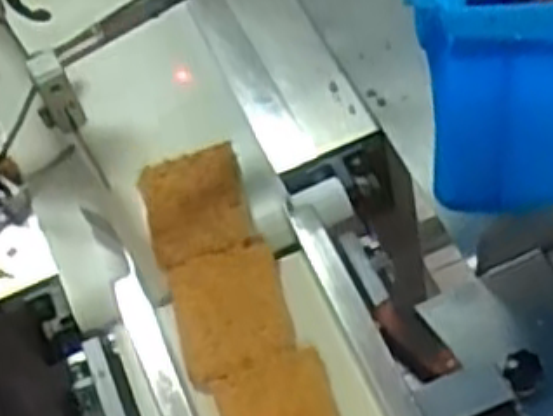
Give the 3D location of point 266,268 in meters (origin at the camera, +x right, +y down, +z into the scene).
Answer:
(-0.006, 0.039, 0.690)

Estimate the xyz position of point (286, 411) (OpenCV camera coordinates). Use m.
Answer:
(0.006, 0.121, 0.645)

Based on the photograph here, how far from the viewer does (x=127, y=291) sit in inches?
27.72

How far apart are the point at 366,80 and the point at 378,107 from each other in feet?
0.069

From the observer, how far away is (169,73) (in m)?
0.812

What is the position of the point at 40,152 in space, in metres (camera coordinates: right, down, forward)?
(-0.166, -0.039, 0.788)

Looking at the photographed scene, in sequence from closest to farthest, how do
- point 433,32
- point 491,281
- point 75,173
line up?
point 433,32, point 491,281, point 75,173

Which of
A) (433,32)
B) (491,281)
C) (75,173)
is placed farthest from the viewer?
(75,173)

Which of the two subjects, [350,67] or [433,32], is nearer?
[433,32]

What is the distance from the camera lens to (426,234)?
1335mm

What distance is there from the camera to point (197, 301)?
671 millimetres

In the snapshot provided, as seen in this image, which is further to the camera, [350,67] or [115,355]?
[350,67]

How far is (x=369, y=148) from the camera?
767mm

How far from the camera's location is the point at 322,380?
2.131 ft

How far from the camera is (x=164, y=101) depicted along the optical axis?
0.851m

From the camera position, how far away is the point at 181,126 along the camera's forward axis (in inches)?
34.87

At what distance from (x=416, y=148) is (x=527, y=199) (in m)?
0.249

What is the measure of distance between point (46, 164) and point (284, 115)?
17.5 cm

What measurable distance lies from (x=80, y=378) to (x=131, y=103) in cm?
25.0

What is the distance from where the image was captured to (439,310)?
2.259 ft

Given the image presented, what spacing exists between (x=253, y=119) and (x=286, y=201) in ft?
0.270

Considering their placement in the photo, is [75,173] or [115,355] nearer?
[115,355]

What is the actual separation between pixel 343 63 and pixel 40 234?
0.816 ft
